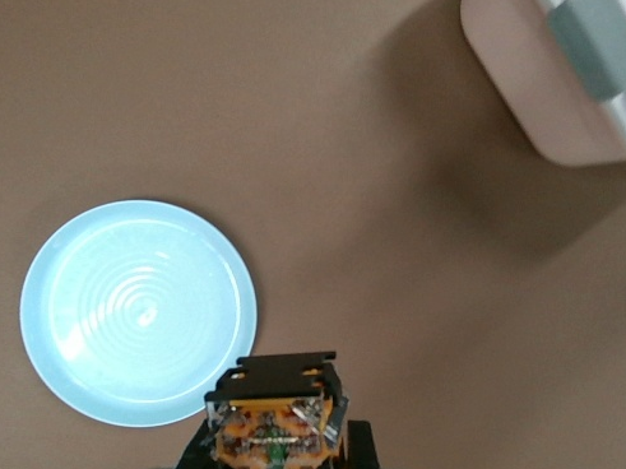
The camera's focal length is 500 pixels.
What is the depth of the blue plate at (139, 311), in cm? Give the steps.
True span ≈ 18.6 cm
Edge pixels: (61, 399), (210, 223)
Span in pixels = √((210 − 61)² + (399 − 223)²) = 231 px
Distance from the camera = focal length × true span ÷ span in pixels = 500 × 18.6 ÷ 231 = 40.3 cm
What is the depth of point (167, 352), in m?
0.416
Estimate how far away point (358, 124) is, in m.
0.429
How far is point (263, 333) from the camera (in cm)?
43.2
